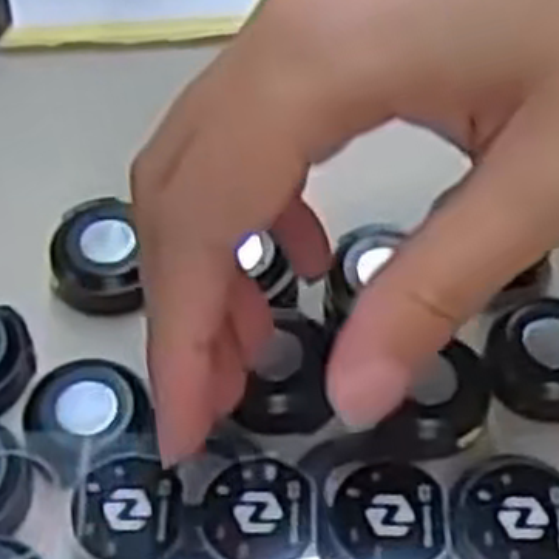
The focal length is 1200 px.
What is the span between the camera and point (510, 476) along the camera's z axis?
0.839ft

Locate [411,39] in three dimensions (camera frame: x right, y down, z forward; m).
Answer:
(0.021, -0.039, 0.193)

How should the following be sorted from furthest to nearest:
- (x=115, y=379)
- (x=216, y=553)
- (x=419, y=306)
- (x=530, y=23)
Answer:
(x=115, y=379) → (x=216, y=553) → (x=419, y=306) → (x=530, y=23)

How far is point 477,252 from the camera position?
0.212 metres

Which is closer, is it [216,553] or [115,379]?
[216,553]

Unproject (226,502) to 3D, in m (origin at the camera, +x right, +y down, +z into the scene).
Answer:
(-0.011, 0.047, 0.253)

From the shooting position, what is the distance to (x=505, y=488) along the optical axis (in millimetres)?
254

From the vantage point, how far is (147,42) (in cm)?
35.4

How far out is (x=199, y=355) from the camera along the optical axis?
217mm

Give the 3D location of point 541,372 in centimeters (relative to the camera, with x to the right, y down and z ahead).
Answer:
(5.9, 2.1, 27.4)

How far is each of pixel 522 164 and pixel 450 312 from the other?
3.1 centimetres

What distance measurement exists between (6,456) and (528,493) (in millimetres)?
112

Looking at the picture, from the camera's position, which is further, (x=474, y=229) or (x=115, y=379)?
(x=115, y=379)

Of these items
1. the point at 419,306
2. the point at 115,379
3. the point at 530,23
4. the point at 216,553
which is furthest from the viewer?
the point at 115,379

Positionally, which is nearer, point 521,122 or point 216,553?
point 521,122

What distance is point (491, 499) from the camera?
0.831ft

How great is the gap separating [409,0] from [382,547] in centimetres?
11.4

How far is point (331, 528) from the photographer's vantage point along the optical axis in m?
0.249

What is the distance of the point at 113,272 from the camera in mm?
291

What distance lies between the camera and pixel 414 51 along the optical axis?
0.637ft

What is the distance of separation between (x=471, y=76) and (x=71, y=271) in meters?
0.131

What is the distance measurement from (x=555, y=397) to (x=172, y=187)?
0.360 feet
